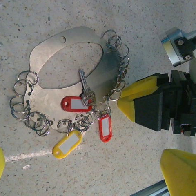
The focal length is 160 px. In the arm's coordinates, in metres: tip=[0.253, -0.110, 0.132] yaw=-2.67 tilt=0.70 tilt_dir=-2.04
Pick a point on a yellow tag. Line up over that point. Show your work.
Yellow tag: pixel (67, 143)
Where the gripper would land: (26, 118)
Gap right in the picture ≈ 0.057 m
Gap up in the picture ≈ -0.042 m
Picture right, in the arm's axes = (cos(yaw), sin(yaw)) = (cos(-2.67), sin(-2.67)) = (-0.891, -0.454)
Picture up, in the arm's axes = (-sin(yaw), cos(yaw)) = (0.454, -0.891)
Move = gap right × picture right + gap up × picture up = 0.057 × (-0.891, -0.454) + (-0.042) × (0.454, -0.891) = (-0.070, 0.012) m
Target = tip + move = (0.253, -0.110) + (-0.070, 0.012) = (0.183, -0.098) m
Length of the move = √((-0.070)² + 0.012²) = 0.071 m
Lined up before moving (within 0.02 m)? 0.071 ≥ 0.02, so no
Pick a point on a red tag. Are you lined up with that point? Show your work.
Red tag: pixel (74, 104)
Where the gripper would land: (26, 118)
Gap right in the picture ≈ 0.065 m
Gap up in the picture ≈ 0.014 m
Picture right, in the arm's axes = (cos(yaw), sin(yaw)) = (cos(-2.67), sin(-2.67)) = (-0.891, -0.454)
Picture up, in the arm's axes = (-sin(yaw), cos(yaw)) = (0.454, -0.891)
Move = gap right × picture right + gap up × picture up = 0.065 × (-0.891, -0.454) + 0.014 × (0.454, -0.891) = (-0.052, -0.042) m
Target = tip + move = (0.253, -0.110) + (-0.052, -0.042) = (0.201, -0.152) m
Length of the move = √((-0.052)² + (-0.042)²) = 0.067 m
Lined up (within 0.02 m)? 0.067 ≥ 0.02, so no
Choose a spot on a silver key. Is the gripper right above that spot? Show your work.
Silver key: pixel (88, 96)
Where the gripper would land: (26, 118)
Gap right in the picture ≈ 0.088 m
Gap up in the picture ≈ 0.025 m
Picture right, in the arm's axes = (cos(yaw), sin(yaw)) = (cos(-2.67), sin(-2.67)) = (-0.891, -0.454)
Picture up, in the arm's axes = (-sin(yaw), cos(yaw)) = (0.454, -0.891)
Move = gap right × picture right + gap up × picture up = 0.088 × (-0.891, -0.454) + 0.025 × (0.454, -0.891) = (-0.067, -0.062) m
Target = tip + move = (0.253, -0.110) + (-0.067, -0.062) = (0.186, -0.172) m
Length of the move = √((-0.067)² + (-0.062)²) = 0.091 m
Lined up (within 0.02 m)? 0.091 ≥ 0.02, so no
